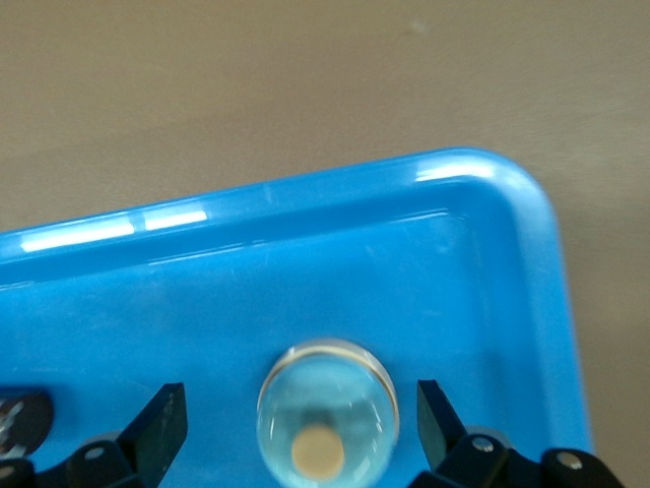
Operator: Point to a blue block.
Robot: I don't see any blue block in this image.
